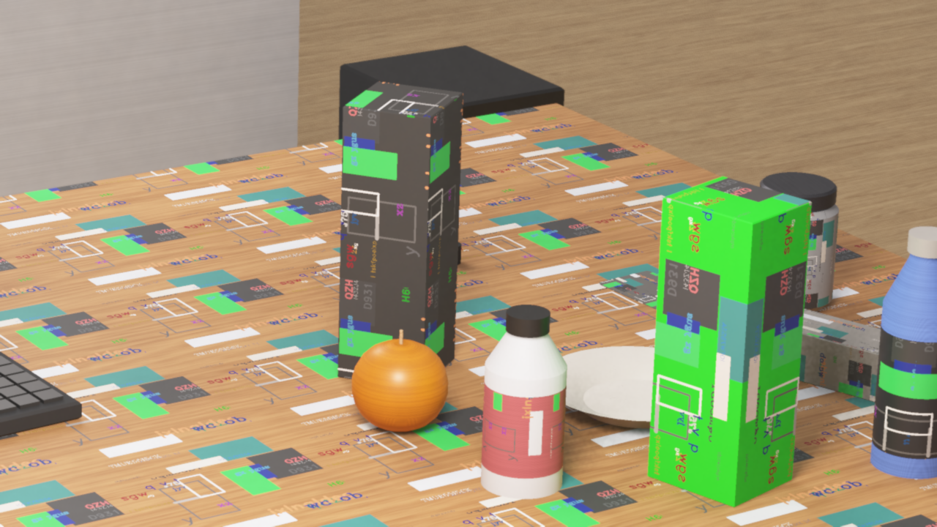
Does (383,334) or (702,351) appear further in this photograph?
(383,334)

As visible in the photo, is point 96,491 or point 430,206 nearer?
point 96,491

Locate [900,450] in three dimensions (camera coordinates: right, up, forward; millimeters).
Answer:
(301, -130, 2298)

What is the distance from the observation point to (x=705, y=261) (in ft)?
7.250

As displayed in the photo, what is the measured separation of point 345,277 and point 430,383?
0.447 feet

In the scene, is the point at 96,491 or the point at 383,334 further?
the point at 383,334

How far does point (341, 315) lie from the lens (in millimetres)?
2429

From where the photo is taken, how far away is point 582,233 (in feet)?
9.101

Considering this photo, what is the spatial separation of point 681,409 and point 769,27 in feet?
11.887

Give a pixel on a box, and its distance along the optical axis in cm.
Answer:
(728, 339), 221.2 cm

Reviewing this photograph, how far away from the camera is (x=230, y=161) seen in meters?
2.927

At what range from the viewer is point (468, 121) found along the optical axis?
3063 millimetres

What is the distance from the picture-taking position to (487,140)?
118.42 inches

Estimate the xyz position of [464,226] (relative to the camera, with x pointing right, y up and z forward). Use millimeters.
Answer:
(-3, 31, 2780)

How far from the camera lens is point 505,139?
9.888 feet

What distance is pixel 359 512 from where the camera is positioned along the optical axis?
2217 mm

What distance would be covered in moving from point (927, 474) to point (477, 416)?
32.6cm

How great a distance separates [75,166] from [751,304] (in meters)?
2.456
